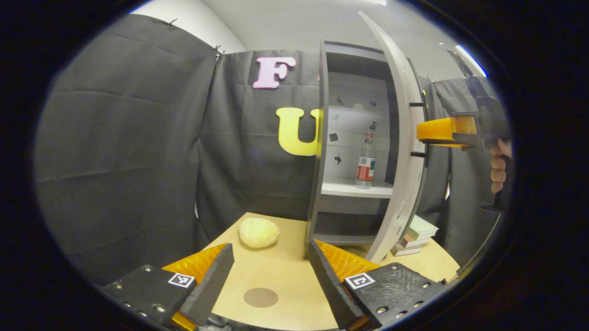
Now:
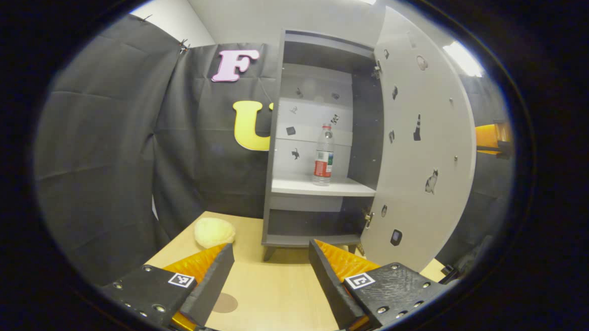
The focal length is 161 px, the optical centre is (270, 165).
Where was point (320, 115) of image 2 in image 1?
[359, 122]
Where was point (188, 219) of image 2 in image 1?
[230, 219]
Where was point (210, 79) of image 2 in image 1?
[251, 86]
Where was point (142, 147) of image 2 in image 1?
[187, 150]
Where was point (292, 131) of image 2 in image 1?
[335, 138]
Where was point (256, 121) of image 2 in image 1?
[298, 127]
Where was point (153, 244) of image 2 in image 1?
[191, 243]
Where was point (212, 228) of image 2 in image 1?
[258, 228]
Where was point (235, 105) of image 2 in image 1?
[278, 111]
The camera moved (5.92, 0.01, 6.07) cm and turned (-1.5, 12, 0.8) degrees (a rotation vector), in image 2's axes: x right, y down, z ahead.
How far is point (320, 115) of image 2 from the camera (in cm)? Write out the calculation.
In image 1: (359, 122)
Lens distortion: too large to triangulate
Depth ≈ 75.5 cm
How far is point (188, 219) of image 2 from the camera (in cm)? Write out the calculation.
In image 1: (230, 219)
Lens distortion: too large to triangulate
Depth ≈ 99.8 cm
